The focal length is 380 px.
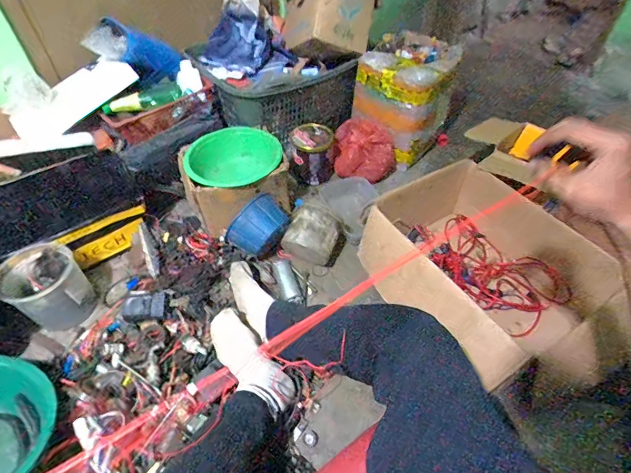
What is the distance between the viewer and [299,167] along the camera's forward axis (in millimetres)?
1297

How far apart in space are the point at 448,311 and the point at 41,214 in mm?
1003

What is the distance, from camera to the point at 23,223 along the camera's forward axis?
0.933 meters

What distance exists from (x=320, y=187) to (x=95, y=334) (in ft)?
2.656

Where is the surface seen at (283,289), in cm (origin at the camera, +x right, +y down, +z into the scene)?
(-8.6, 14.0, 100.0)

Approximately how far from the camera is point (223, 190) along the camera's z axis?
3.542ft

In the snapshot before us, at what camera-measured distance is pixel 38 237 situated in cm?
94.8

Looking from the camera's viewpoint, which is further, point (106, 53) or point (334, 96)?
point (334, 96)

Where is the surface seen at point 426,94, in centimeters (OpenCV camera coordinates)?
(33.6, -42.8, 113.7)

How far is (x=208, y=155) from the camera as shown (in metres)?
1.093

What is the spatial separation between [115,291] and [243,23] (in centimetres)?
96.8

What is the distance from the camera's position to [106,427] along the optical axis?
713mm

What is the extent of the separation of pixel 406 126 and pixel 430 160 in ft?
0.486

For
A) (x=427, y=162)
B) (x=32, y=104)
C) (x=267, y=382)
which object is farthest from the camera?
(x=427, y=162)

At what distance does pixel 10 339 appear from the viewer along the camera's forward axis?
0.875 meters

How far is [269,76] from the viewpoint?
119.2 centimetres

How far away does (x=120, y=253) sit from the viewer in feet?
3.609

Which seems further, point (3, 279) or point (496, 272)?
point (496, 272)

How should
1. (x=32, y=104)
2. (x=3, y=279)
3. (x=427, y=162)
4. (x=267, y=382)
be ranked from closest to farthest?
(x=267, y=382)
(x=3, y=279)
(x=32, y=104)
(x=427, y=162)

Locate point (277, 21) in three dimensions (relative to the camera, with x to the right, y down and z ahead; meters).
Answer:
(-0.148, -0.843, 1.480)

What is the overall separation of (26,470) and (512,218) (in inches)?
49.48

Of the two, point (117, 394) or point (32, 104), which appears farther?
point (32, 104)

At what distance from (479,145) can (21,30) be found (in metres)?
1.346
